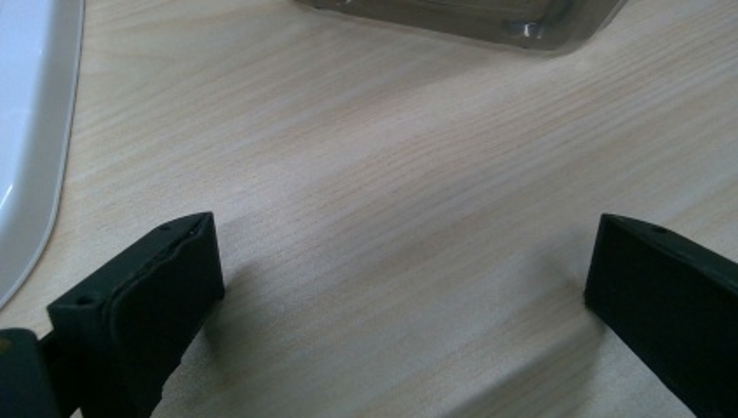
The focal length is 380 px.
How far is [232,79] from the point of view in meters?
0.13

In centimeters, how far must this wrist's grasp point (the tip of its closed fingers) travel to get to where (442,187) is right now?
1.9

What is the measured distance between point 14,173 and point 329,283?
0.10 metres

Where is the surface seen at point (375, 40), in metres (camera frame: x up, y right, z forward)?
(0.063, 0.002, 0.141)

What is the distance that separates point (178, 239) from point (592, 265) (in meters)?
0.09

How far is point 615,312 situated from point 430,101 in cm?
8.3

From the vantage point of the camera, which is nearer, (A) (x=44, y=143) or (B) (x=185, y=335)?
(B) (x=185, y=335)

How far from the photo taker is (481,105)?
0.13 metres

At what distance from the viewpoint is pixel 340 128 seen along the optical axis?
125 millimetres

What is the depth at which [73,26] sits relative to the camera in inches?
5.53

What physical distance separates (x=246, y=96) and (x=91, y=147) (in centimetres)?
5.2

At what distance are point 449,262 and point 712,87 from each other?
0.381 feet

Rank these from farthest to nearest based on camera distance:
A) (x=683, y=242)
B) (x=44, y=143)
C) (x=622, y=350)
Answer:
(x=44, y=143)
(x=622, y=350)
(x=683, y=242)

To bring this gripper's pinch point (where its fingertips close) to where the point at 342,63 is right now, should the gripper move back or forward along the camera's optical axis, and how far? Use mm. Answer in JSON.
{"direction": "forward", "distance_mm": 23}

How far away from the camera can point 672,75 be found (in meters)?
0.13

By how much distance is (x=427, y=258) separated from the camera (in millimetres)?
107

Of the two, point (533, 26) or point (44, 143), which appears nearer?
point (44, 143)

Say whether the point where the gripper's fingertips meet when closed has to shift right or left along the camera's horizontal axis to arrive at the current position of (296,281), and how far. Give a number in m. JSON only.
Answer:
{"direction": "left", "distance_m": 0.030}

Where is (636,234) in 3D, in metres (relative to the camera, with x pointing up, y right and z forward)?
(-0.005, 0.052, 0.073)

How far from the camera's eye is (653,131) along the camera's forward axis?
0.12m

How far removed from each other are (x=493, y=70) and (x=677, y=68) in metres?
0.07

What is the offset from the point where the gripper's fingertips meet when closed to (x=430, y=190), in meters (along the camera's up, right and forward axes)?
(0.013, 0.009, 0.002)

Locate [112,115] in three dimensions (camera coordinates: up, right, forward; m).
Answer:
(0.032, -0.088, 0.128)

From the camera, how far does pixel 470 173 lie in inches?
4.64

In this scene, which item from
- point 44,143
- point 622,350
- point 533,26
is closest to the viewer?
point 622,350

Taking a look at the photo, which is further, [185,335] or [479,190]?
[479,190]

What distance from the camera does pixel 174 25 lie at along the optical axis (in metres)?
0.14
